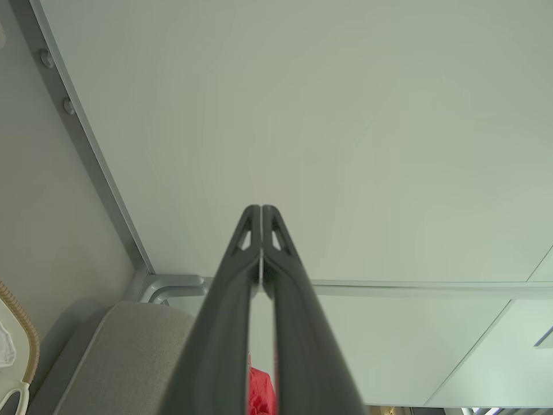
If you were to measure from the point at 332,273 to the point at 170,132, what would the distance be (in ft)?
2.01

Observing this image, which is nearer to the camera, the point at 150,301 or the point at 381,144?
the point at 381,144

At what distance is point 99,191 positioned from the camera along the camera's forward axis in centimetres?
73.1

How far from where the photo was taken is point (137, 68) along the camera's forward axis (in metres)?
0.51

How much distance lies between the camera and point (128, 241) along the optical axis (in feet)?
2.86

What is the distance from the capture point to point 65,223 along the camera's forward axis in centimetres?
60.9

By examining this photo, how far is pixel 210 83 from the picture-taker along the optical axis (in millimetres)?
525

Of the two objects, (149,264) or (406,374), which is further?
(406,374)

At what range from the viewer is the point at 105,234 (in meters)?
0.76

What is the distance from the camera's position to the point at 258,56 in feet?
1.62

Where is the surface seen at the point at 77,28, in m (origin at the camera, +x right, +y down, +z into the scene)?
(-0.361, -0.327, 0.459)

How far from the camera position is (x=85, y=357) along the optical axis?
1.714 ft

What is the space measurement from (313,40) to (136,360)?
67.5 cm

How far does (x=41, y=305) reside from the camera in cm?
54.2

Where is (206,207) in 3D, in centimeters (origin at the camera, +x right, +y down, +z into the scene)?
(-18.1, -0.1, 72.2)

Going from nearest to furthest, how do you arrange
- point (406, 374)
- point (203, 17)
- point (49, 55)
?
1. point (203, 17)
2. point (49, 55)
3. point (406, 374)

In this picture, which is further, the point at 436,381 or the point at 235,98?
the point at 436,381

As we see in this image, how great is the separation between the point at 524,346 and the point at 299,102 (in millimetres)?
1294

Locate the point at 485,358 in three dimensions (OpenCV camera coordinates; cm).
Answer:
(83.6, 60.7, 117.3)

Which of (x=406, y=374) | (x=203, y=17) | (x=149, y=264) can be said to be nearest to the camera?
(x=203, y=17)

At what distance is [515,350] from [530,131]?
100.8cm

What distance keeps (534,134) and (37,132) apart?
1005 mm

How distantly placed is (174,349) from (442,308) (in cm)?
83.3
